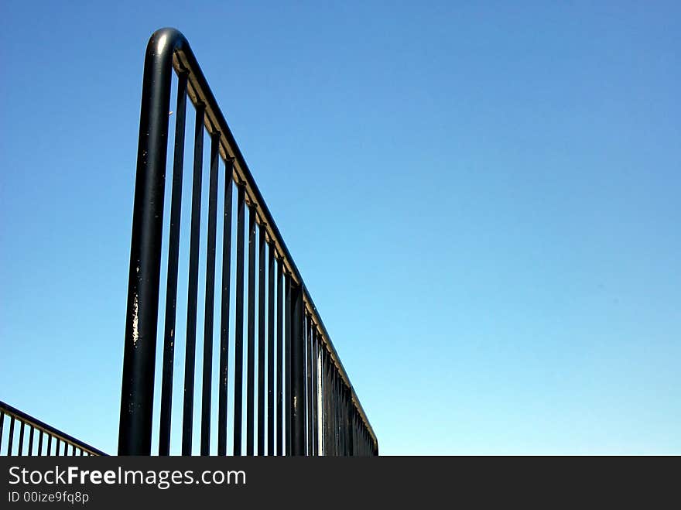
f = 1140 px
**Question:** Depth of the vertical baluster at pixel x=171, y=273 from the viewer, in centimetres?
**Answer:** 201 cm

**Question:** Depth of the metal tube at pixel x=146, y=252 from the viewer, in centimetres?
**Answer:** 188 cm

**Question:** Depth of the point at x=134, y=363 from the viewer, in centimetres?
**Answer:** 183 cm

